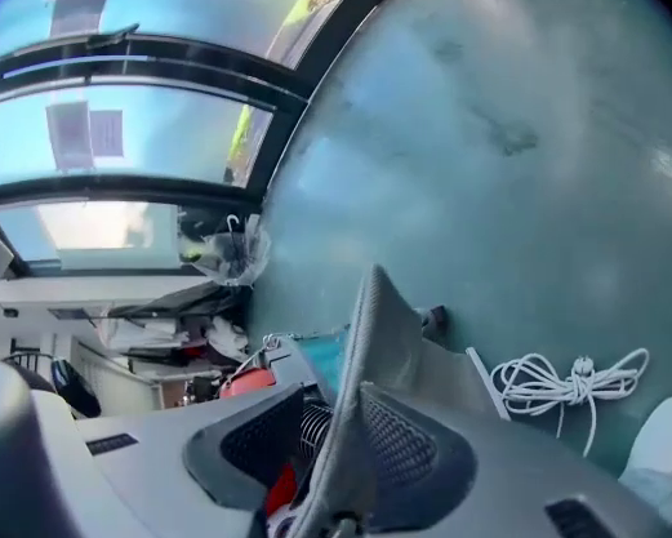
the spot at x=410, y=294 rearward offset from the spot at x=452, y=292 ... 7.4cm
the spot at x=272, y=209 z-depth ... 116.6cm
farther object (the spot at x=213, y=165 | the spot at x=489, y=336) ... The spot at x=213, y=165
the spot at x=330, y=120 distance from viewpoint ... 74.0cm
viewer distance to the spot at x=265, y=323 ... 120.5cm
